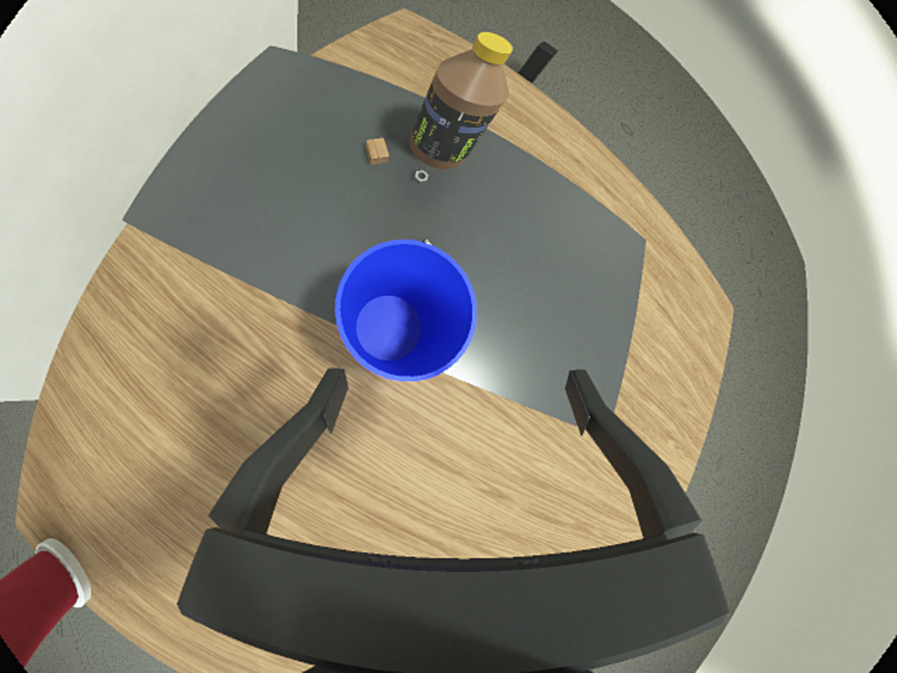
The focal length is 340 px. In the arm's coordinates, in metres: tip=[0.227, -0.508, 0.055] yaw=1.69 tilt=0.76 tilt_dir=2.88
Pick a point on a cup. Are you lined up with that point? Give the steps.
Cup: at (405, 310)
Going straight down, the gripper lands at: (419, 378)
Gap right in the image ≈ 0.008 m (as if seen from straight overhead; perspective puts the point's pixel left of the landing spot)
Gap up in the image ≈ 0.060 m
Image right, in the arm's axes = (cos(yaw), sin(yaw)) = (cos(1.69), sin(1.69)) = (-0.119, 0.993)
Image up, in the arm's axes = (-sin(yaw), cos(yaw)) = (-0.993, -0.119)
Move = gap right × image right + gap up × image up = 0.008 × (-0.119, 0.993) + 0.060 × (-0.993, -0.119) = (-0.061, 0.001) m
Goal = tip + move = (0.227, -0.508) + (-0.061, 0.001) = (0.166, -0.507) m
Distance to move = √((-0.061)² + 0.001²) = 0.061 m
Lined up (within 0.02 m)? 0.061 ≥ 0.02, so no
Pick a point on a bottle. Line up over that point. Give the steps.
Bottle: at (461, 103)
Going straight down, the gripper lands at: (419, 378)
Gap right in the image ≈ 0.027 m
Gap up in the image ≈ 0.223 m
Image right, in the arm's axes = (cos(yaw), sin(yaw)) = (cos(1.69), sin(1.69)) = (-0.119, 0.993)
Image up, in the arm's axes = (-sin(yaw), cos(yaw)) = (-0.993, -0.119)
Move = gap right × image right + gap up × image up = 0.027 × (-0.119, 0.993) + 0.223 × (-0.993, -0.119) = (-0.225, 0.000) m
Goal = tip + move = (0.227, -0.508) + (-0.225, 0.000) = (0.002, -0.508) m
Distance to move = √((-0.225)² + 0.000²) = 0.225 m
Lined up before the move (within 0.02 m)? 0.225 ≥ 0.02, so no
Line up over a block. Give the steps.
Block: at (377, 150)
Going straight down, the gripper lands at: (419, 378)
Gap right in the image ≈ -0.031 m
Gap up in the image ≈ 0.226 m
Image right, in the arm's axes = (cos(yaw), sin(yaw)) = (cos(1.69), sin(1.69)) = (-0.119, 0.993)
Image up, in the arm's axes = (-sin(yaw), cos(yaw)) = (-0.993, -0.119)
Move = gap right × image right + gap up × image up = -0.031 × (-0.119, 0.993) + 0.226 × (-0.993, -0.119) = (-0.221, -0.058) m
Goal = tip + move = (0.227, -0.508) + (-0.221, -0.058) = (0.006, -0.566) m
Distance to move = √((-0.221)² + (-0.058)²) = 0.228 m
Lined up before the move (within 0.02 m)? 0.228 ≥ 0.02, so no
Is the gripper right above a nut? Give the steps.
Nut: at (422, 174)
Going straight down, the gripper lands at: (419, 378)
Gap right in the image ≈ 0.019 m
Gap up in the image ≈ 0.208 m
Image right, in the arm's axes = (cos(yaw), sin(yaw)) = (cos(1.69), sin(1.69)) = (-0.119, 0.993)
Image up, in the arm's axes = (-sin(yaw), cos(yaw)) = (-0.993, -0.119)
Move = gap right × image right + gap up × image up = 0.019 × (-0.119, 0.993) + 0.208 × (-0.993, -0.119) = (-0.209, -0.006) m
Goal = tip + move = (0.227, -0.508) + (-0.209, -0.006) = (0.018, -0.514) m
Distance to move = √((-0.209)² + (-0.006)²) = 0.209 m
Lined up (within 0.02 m)? 0.209 ≥ 0.02, so no
